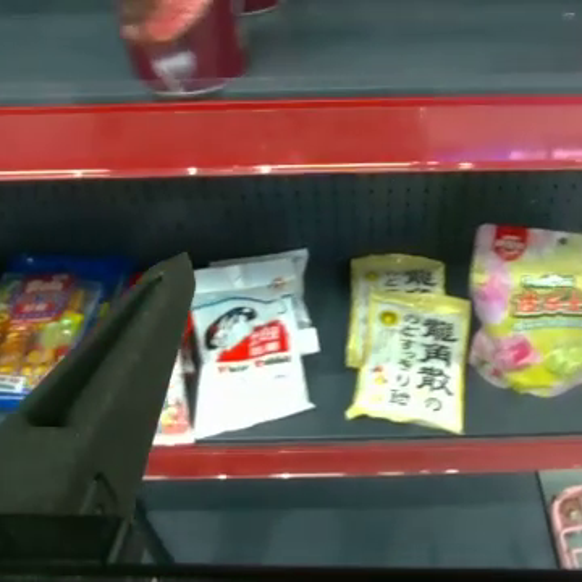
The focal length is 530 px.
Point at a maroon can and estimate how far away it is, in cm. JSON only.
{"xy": [181, 34], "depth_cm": 26.9}
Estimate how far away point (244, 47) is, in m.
0.337
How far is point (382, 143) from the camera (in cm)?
30.5
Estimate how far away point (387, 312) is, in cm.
69.5
